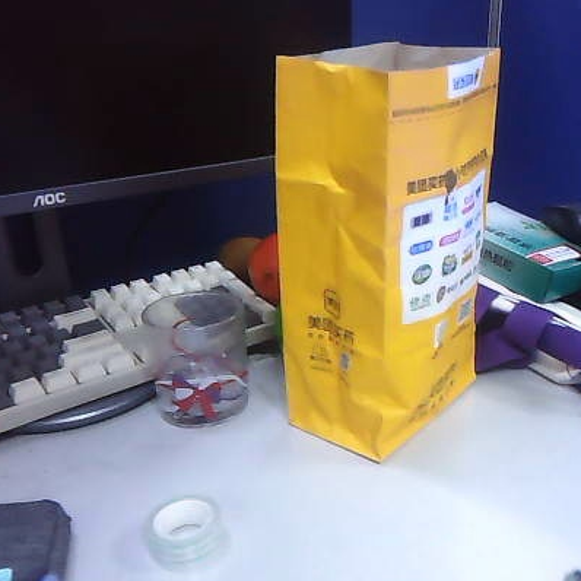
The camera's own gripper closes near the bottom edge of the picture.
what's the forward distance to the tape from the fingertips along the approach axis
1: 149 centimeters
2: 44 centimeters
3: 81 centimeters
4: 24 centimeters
4: 24 centimeters
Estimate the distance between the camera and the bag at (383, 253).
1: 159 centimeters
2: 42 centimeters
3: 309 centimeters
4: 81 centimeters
2: 42 centimeters
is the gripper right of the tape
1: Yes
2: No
1: Yes
